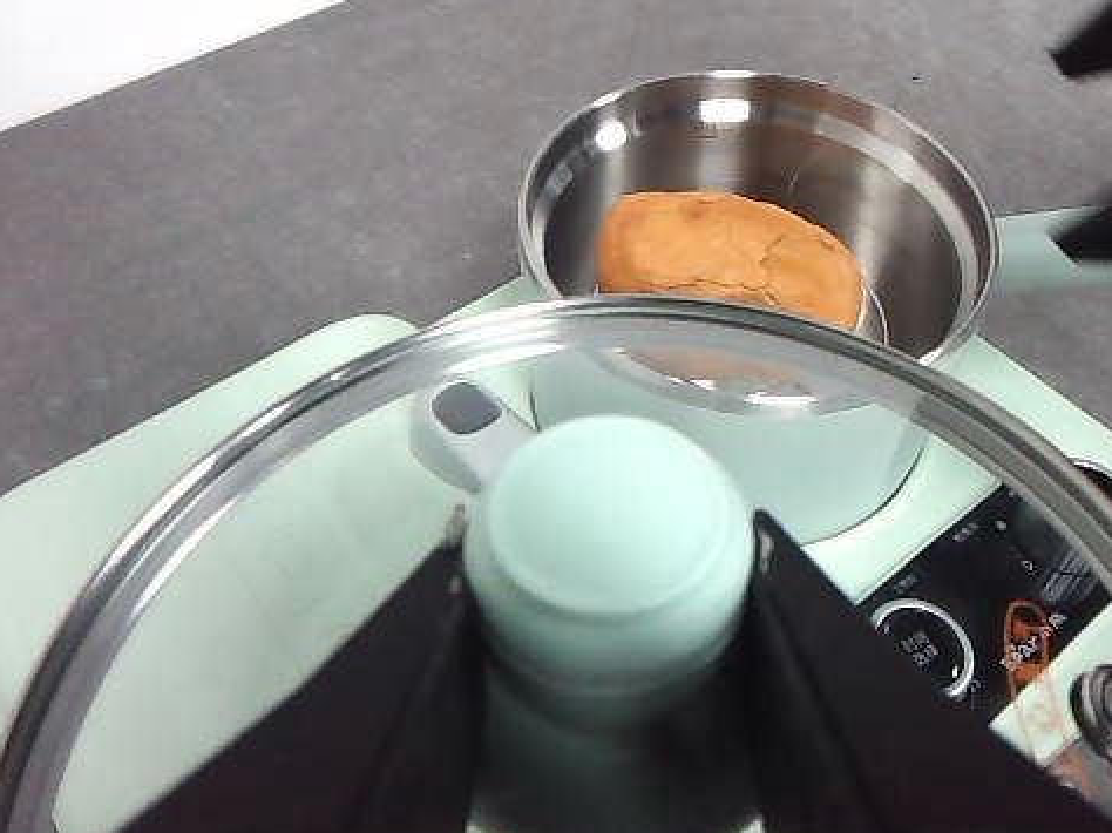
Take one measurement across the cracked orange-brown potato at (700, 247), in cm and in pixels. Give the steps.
Actual size ≈ 8.7 cm
Edge pixels: (601, 233), (859, 270)
Size in the image = √((859 - 601)² + (270 - 233)²) = 261 px
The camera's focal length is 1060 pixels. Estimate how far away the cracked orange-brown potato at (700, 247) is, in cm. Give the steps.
Depth = focal length · actual size / size in the image = 1060 · 8.7 / 261 = 35.3 cm
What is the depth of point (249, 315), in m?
0.502
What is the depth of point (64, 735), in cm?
13.5
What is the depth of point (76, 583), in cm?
31.8
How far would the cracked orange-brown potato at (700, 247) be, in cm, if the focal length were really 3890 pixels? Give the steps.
Depth = focal length · actual size / size in the image = 3890 · 8.7 / 261 = 129.7 cm
